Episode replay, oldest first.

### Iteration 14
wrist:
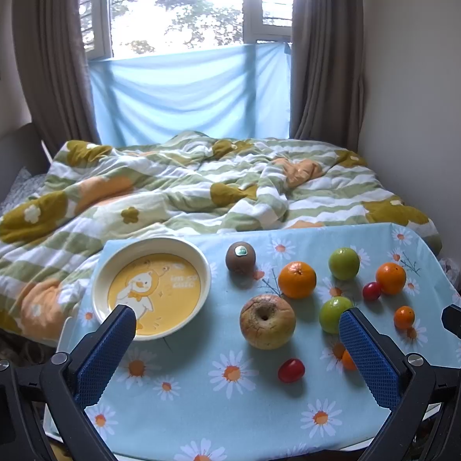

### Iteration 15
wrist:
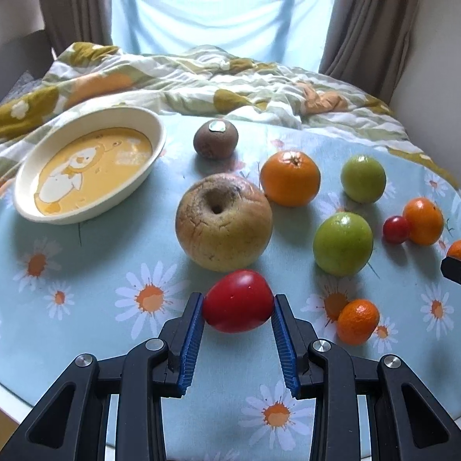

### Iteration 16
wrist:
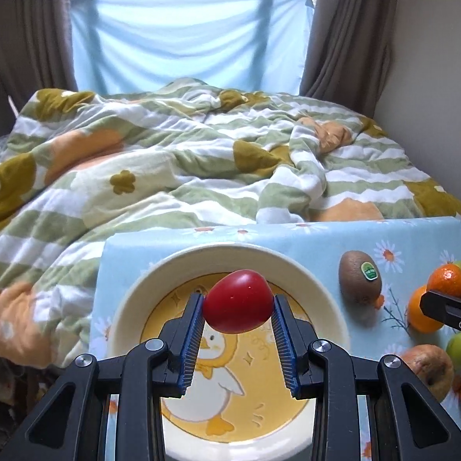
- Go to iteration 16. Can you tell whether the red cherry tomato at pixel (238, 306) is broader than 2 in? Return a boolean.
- false
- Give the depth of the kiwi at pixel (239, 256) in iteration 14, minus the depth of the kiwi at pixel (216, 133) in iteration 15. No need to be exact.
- 6 in
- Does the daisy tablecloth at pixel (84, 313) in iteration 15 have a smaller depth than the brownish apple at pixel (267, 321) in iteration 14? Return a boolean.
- true
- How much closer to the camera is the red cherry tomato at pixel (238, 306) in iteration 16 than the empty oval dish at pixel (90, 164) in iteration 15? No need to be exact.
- 6 in
